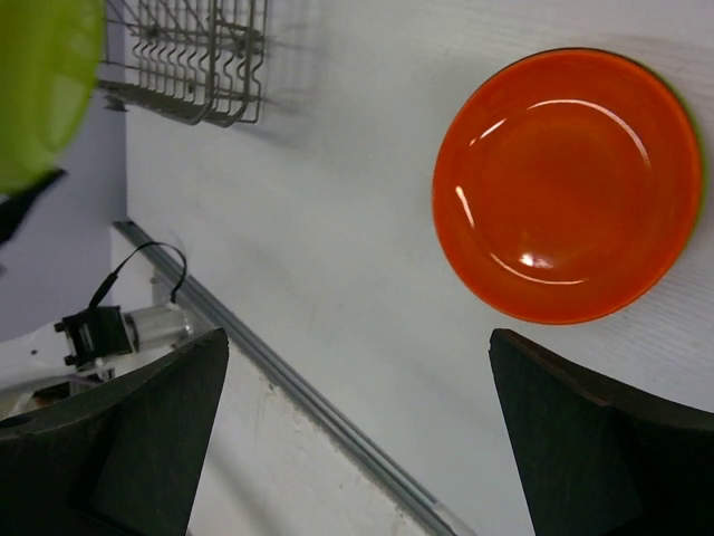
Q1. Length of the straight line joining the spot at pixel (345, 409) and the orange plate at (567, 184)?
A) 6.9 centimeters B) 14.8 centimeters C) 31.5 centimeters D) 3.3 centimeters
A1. C) 31.5 centimeters

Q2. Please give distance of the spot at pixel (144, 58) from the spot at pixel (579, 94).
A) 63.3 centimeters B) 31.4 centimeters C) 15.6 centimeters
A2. A) 63.3 centimeters

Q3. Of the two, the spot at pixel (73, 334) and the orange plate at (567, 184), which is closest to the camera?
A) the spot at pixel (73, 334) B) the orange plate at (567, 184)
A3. B) the orange plate at (567, 184)

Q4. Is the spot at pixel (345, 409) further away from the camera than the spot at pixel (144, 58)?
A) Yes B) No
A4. B) No

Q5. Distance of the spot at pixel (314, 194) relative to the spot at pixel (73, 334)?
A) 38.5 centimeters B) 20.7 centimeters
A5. A) 38.5 centimeters

